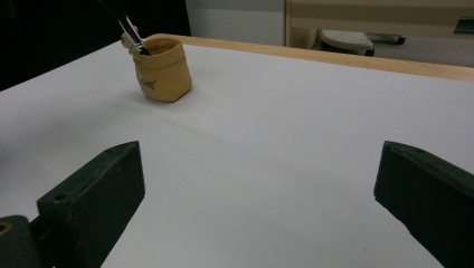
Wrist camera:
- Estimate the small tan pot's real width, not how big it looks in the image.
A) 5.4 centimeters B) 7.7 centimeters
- B
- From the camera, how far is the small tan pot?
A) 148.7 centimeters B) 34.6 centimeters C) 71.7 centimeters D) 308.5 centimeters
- B
